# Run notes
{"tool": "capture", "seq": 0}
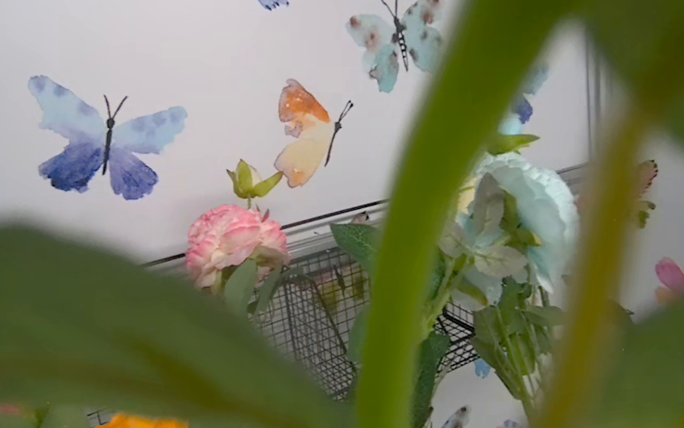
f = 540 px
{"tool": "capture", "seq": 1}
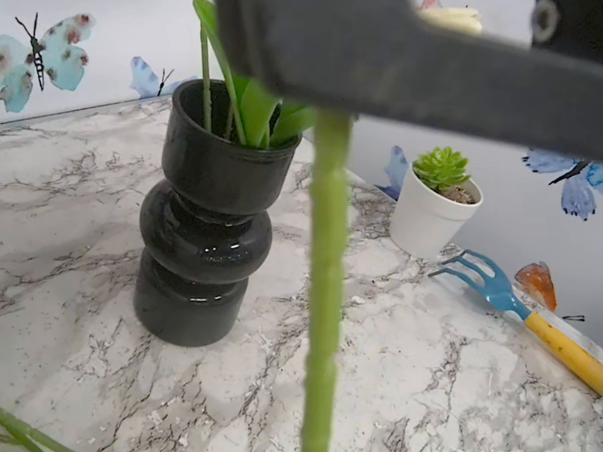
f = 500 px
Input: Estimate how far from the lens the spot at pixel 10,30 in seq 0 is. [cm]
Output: approximately 46.7 centimeters
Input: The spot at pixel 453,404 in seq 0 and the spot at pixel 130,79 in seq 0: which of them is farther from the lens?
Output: the spot at pixel 453,404 in seq 0
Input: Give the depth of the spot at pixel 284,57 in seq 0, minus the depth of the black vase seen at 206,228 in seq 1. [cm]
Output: 24.3 centimeters
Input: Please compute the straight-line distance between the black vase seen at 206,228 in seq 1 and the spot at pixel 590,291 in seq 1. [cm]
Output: approximately 56.1 centimeters
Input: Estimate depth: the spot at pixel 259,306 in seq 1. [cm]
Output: approximately 47.2 centimeters
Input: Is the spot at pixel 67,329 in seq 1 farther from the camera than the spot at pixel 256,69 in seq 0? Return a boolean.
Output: false
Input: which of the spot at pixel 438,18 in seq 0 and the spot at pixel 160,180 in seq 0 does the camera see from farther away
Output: the spot at pixel 438,18 in seq 0
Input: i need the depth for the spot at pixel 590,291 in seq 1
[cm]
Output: approximately 68.9 centimeters
